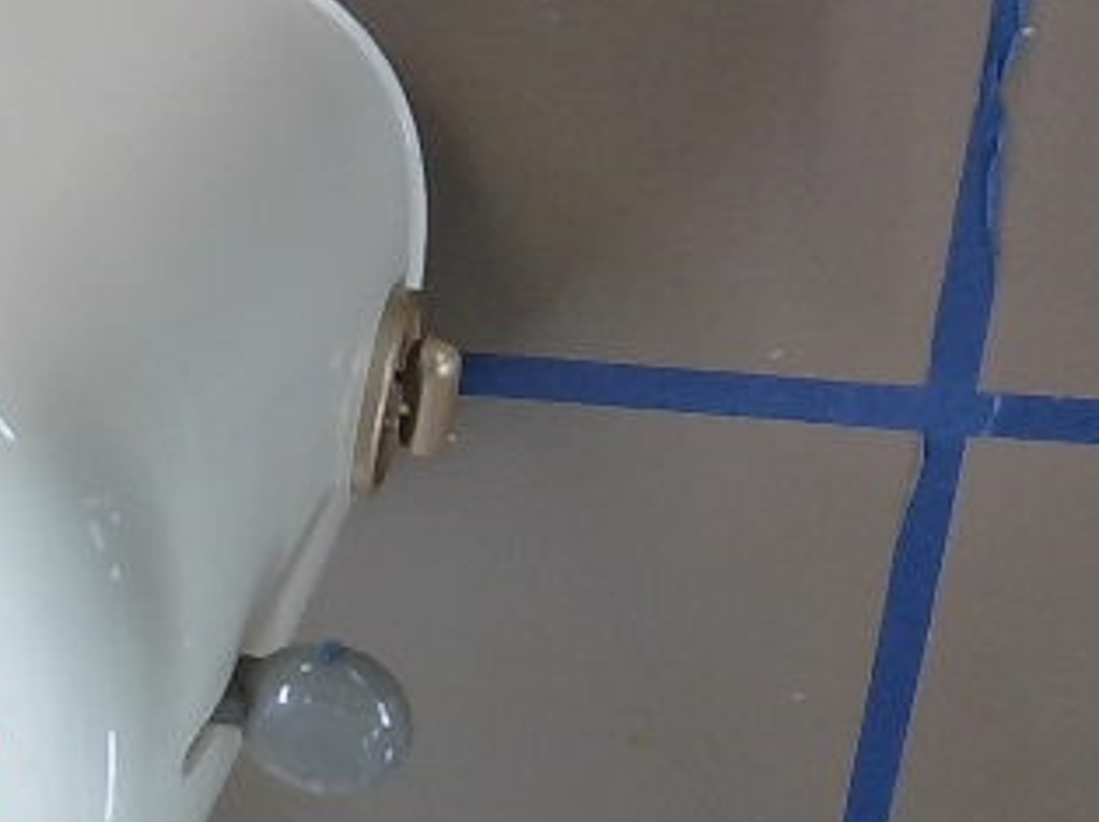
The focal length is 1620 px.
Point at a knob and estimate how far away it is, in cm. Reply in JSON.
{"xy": [320, 715], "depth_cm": 22.0}
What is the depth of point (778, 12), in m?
0.288
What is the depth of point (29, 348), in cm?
19.1
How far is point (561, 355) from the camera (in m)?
0.333
